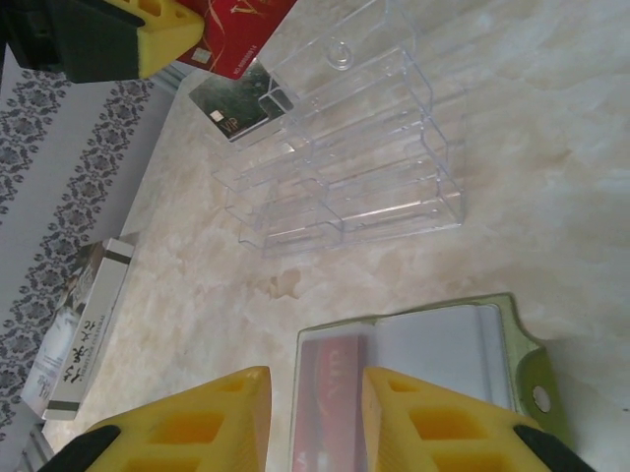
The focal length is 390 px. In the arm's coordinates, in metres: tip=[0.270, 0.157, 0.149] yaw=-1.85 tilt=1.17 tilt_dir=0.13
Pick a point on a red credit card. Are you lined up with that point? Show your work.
Red credit card: at (239, 25)
Going straight down, the gripper lands at: (520, 427)
Offset right in the image ≈ -0.035 m
Offset up in the image ≈ 0.177 m
Image right, in the arm's axes = (cos(yaw), sin(yaw)) = (cos(-1.85), sin(-1.85)) = (-0.276, -0.961)
Image up, in the arm's axes = (-sin(yaw), cos(yaw)) = (0.961, -0.276)
Move = offset right × image right + offset up × image up = -0.035 × (-0.276, -0.961) + 0.177 × (0.961, -0.276) = (0.180, -0.015) m
New position = tip + move = (0.270, 0.157) + (0.180, -0.015) = (0.450, 0.142) m
Length of the move = √(0.180² + (-0.015)²) = 0.181 m
Lined up (within 0.02 m)? 0.181 ≥ 0.02, so no
